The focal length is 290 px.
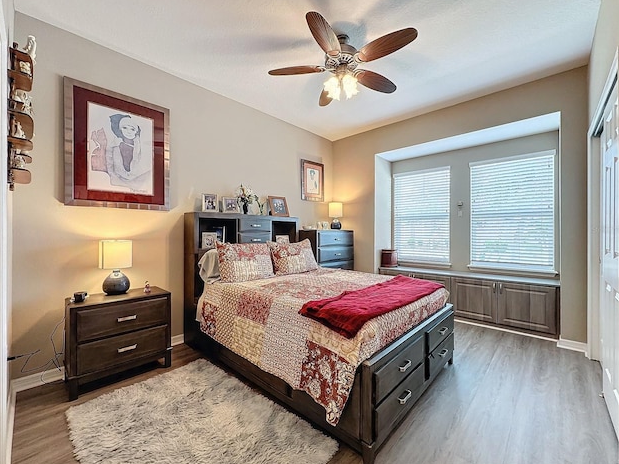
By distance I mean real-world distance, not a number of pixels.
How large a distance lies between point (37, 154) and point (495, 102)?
4.84 meters

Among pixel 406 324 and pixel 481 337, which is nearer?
pixel 406 324

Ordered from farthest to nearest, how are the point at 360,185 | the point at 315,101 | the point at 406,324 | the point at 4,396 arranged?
1. the point at 360,185
2. the point at 315,101
3. the point at 406,324
4. the point at 4,396

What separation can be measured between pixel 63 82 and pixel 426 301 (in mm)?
3601

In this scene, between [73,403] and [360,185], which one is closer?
[73,403]

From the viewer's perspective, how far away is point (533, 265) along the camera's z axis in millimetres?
3846

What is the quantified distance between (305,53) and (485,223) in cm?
343

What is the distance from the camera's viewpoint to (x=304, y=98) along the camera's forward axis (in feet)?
12.2

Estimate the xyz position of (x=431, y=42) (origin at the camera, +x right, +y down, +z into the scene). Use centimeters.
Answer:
(112, -174, 260)

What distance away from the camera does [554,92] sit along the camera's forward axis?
10.4 feet

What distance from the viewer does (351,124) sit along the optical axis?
4.67 m

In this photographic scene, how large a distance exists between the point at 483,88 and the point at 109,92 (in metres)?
4.13

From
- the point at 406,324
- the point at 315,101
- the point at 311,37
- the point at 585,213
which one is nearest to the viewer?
the point at 406,324

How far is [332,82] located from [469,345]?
308cm

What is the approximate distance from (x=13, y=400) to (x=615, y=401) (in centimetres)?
409

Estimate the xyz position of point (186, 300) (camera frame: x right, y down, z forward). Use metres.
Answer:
(-1.38, 0.77, 3.22)

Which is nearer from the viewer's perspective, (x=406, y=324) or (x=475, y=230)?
(x=406, y=324)

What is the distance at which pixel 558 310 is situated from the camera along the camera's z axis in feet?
10.7

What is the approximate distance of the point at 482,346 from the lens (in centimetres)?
313

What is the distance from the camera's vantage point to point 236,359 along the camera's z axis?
2476 mm

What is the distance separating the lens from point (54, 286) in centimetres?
245

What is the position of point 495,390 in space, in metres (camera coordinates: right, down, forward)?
(1.46, 1.25, 2.26)

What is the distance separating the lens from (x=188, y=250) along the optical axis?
3.18 meters
